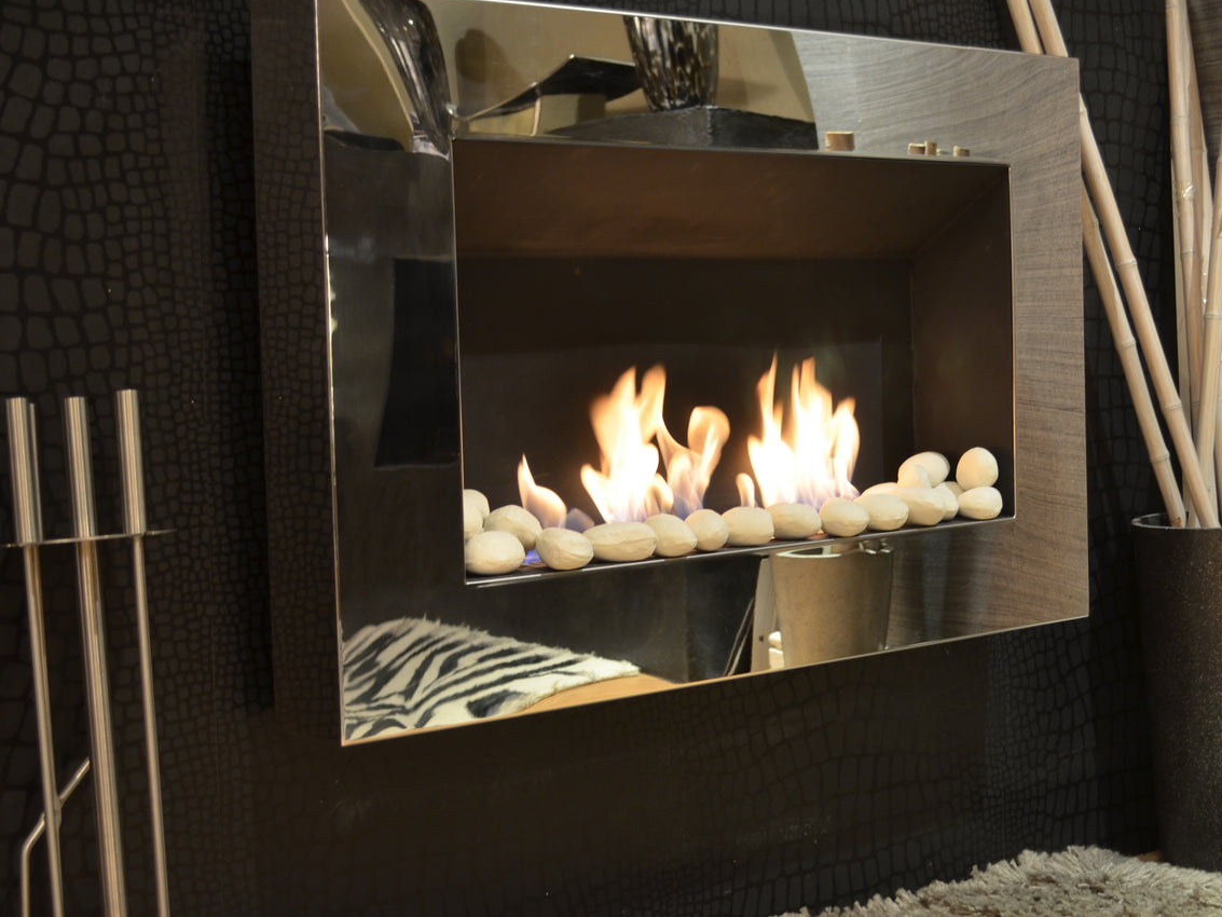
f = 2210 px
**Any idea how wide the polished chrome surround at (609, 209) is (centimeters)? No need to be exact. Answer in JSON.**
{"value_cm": 85}

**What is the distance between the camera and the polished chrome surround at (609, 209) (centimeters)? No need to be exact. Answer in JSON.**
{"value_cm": 237}

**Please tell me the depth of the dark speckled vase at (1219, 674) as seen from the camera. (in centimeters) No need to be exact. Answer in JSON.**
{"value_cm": 269}

